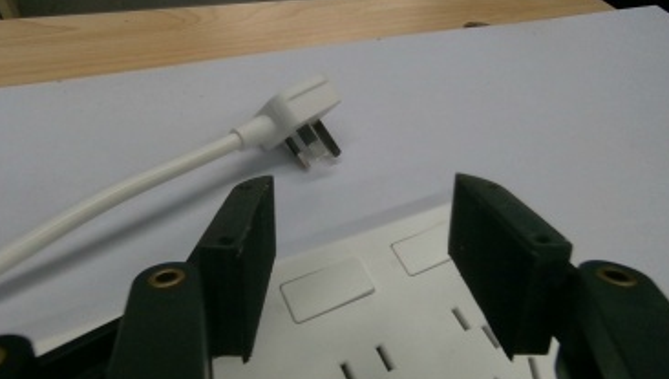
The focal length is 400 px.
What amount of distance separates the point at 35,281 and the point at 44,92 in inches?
4.06

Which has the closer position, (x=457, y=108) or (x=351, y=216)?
(x=351, y=216)

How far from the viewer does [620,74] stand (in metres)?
0.333

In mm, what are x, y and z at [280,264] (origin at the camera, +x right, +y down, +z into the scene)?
(-18, 25, 132)

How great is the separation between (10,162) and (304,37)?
0.213 m

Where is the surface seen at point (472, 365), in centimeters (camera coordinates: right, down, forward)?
(4.3, 5.5, 12.6)

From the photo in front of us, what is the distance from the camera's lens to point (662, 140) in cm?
28.2

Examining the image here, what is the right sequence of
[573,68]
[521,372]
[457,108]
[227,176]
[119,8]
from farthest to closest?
[119,8] > [573,68] > [457,108] > [227,176] > [521,372]

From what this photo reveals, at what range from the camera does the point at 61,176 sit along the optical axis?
0.163 metres

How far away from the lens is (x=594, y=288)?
0.064 m

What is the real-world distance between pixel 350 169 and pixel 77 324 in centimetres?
13.0

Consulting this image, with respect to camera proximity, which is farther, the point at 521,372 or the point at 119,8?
the point at 119,8

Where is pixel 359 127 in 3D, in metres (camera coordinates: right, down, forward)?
(0.014, -0.035, 0.222)

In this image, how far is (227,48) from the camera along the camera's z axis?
278 millimetres

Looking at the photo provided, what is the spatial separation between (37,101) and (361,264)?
17.3 centimetres

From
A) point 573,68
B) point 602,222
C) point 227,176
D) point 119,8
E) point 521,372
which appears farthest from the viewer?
point 119,8

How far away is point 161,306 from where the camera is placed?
0.060m

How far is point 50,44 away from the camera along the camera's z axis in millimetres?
241

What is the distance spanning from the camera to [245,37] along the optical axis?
29.1cm

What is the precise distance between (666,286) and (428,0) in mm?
311

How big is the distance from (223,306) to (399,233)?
3.56 inches

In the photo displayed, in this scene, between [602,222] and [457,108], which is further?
[457,108]

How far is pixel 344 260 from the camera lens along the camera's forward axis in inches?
5.44
